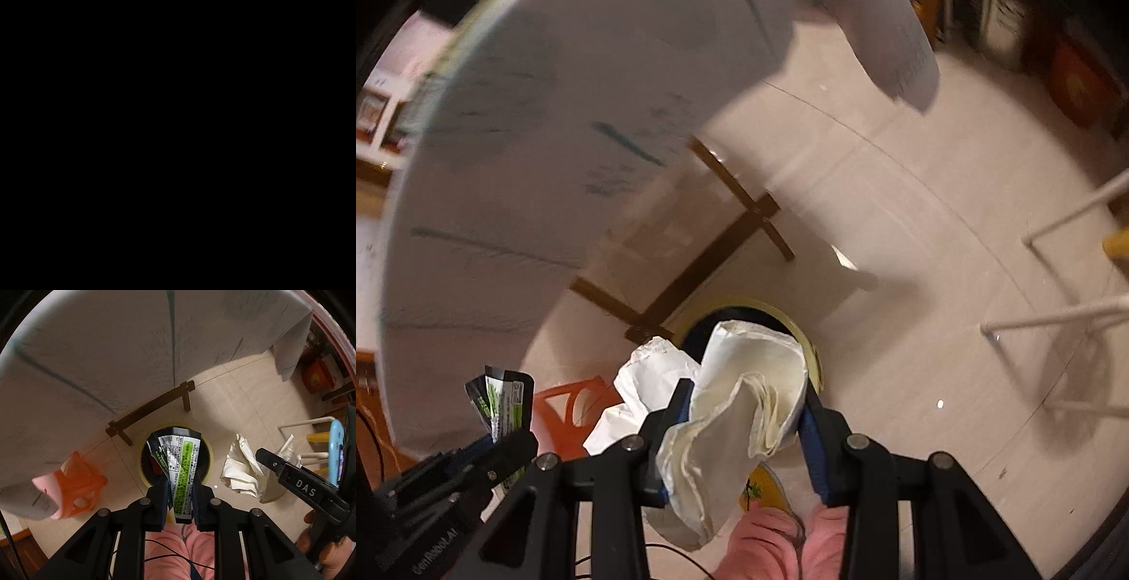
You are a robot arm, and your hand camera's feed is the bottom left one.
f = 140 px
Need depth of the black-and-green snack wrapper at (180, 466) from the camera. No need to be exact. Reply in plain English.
10cm.
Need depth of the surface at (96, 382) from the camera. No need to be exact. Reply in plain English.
9cm.
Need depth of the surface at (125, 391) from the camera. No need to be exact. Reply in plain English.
13cm.
